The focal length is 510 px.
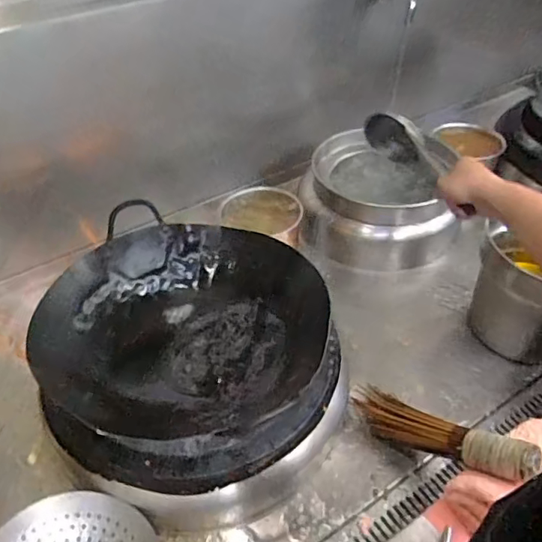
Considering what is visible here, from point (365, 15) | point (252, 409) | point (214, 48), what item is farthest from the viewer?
point (365, 15)

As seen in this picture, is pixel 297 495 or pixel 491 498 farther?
pixel 297 495

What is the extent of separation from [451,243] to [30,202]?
852mm

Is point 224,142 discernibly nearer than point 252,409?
No

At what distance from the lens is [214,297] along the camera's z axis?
89.5cm

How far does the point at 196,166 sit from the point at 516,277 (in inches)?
29.38

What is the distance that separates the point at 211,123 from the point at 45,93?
39.0 cm

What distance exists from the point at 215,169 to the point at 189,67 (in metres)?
0.255

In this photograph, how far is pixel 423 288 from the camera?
3.412 feet

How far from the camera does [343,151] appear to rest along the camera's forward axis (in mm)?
1191

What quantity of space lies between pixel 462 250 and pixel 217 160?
601 millimetres

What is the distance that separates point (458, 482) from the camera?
64.2cm

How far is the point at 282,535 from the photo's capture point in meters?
0.706

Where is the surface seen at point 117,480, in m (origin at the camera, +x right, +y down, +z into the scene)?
(-0.204, 0.278, 0.675)

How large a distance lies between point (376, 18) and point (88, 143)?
0.759m

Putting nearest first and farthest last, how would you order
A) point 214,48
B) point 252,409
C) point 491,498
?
point 491,498 → point 252,409 → point 214,48

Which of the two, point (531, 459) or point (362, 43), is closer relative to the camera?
point (531, 459)

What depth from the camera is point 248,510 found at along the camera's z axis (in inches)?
28.09

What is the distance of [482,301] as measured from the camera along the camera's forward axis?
0.914 metres

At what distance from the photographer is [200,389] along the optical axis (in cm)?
74.7

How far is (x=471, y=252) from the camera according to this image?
3.503 ft

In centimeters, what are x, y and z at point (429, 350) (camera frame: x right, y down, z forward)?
(27.9, 14.1, 91.4)

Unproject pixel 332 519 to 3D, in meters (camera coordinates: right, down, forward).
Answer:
(0.086, 0.349, 0.721)
